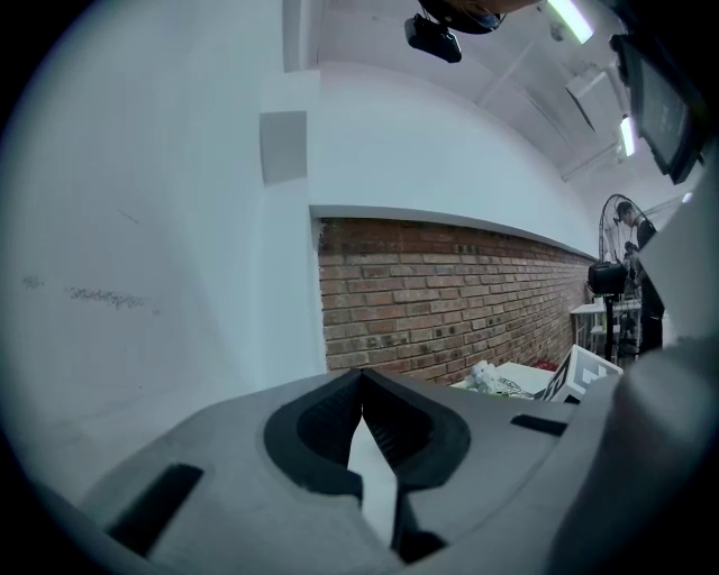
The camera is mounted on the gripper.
How far away does the point at (494, 341) sit from the point where this was shot?
(a) 10.2 in (b) 31.7 in (c) 5.8 in (d) 18.0 in
b
I'm trying to figure out if the point at (443, 395) or the point at (488, 303) is closer to the camera. Which?
(a) the point at (443, 395) (b) the point at (488, 303)
a
So how far away from us is the point at (448, 391) in this picture?
(a) 4.2 in (b) 3.0 in (c) 5.9 in (d) 2.1 in
b
Which is closer to where the photo was taken from, the point at (243, 329) or the point at (225, 199)?
(a) the point at (243, 329) (b) the point at (225, 199)
b
